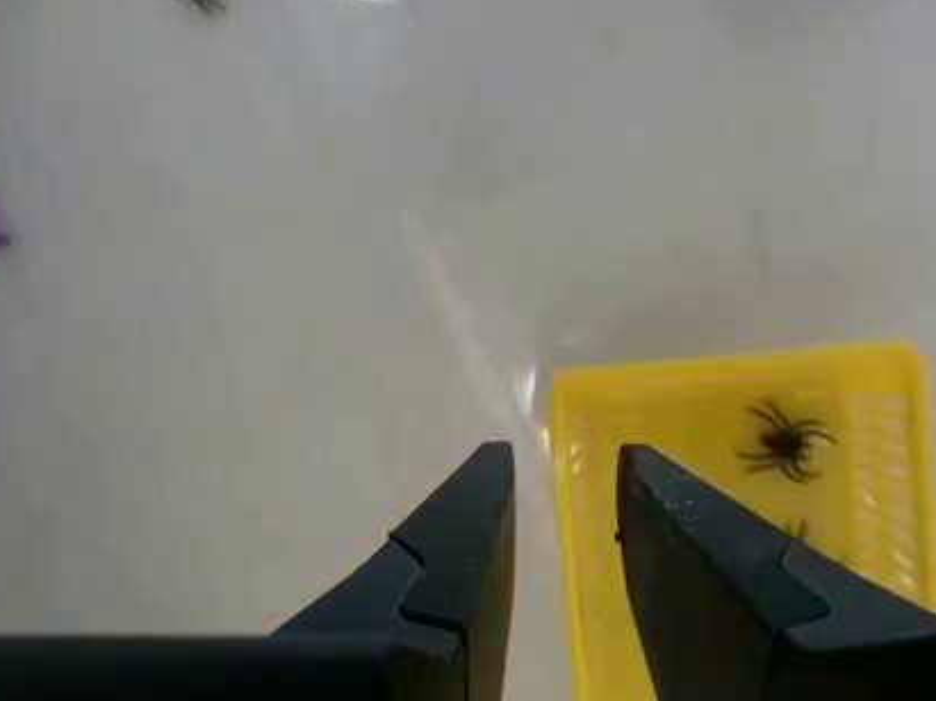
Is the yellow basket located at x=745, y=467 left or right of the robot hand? Right, judging by the image.
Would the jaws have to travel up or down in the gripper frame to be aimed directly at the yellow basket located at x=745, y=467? It's down.
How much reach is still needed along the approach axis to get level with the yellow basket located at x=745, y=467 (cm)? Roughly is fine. Close to 15 centimetres.
